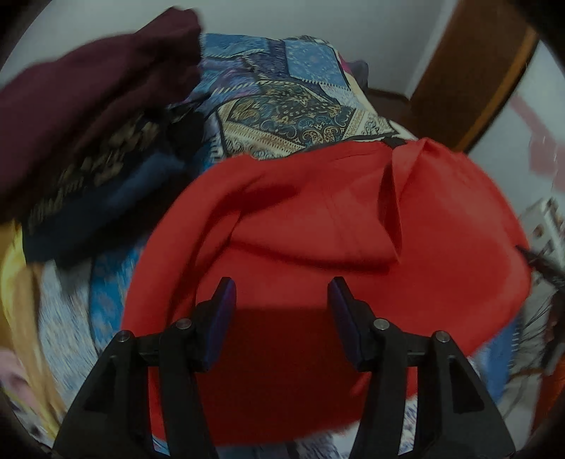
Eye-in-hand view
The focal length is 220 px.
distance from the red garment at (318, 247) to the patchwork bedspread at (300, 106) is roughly 218 mm
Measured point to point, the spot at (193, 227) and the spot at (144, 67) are 135 mm apart.
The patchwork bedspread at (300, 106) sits 257 mm from the camera.
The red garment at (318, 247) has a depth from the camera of 127 mm.
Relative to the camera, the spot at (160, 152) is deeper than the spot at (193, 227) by 52 mm.
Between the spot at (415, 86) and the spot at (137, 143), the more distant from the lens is the spot at (415, 86).
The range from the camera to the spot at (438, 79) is 1206 mm.
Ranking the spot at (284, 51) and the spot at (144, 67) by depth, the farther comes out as the spot at (284, 51).
